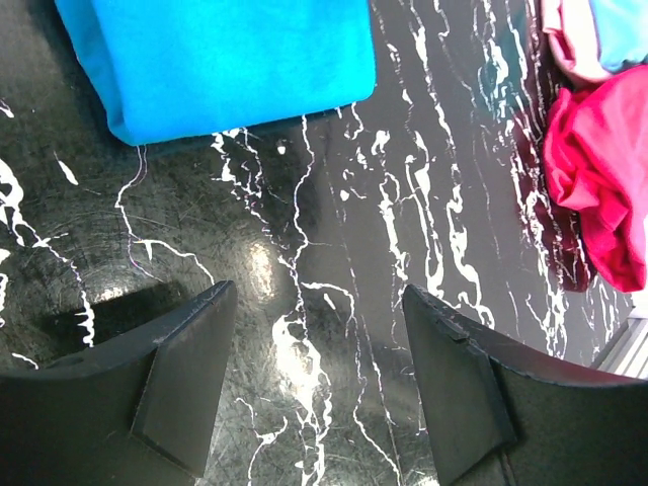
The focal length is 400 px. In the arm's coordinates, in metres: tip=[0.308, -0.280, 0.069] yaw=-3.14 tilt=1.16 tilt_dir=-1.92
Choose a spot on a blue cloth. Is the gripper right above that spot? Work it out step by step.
Blue cloth: at (176, 68)
Spot straight below the gripper: (246, 300)
Error right in the image ≈ -0.053 m
Error up in the image ≈ 0.086 m
Image right, in the arm's axes = (cos(yaw), sin(yaw)) = (cos(-3.14), sin(-3.14)) = (-1.000, -0.002)
Image up, in the arm's axes = (-sin(yaw), cos(yaw)) = (0.002, -1.000)
Move = error right × image right + error up × image up = -0.053 × (-1.000, -0.002) + 0.086 × (0.002, -1.000) = (0.053, -0.086) m
Target = tip + move = (0.308, -0.280) + (0.053, -0.086) = (0.361, -0.366) m
Length of the move = √(0.053² + (-0.086)²) = 0.101 m
Lined up (within 0.02 m)? 0.101 ≥ 0.02, so no
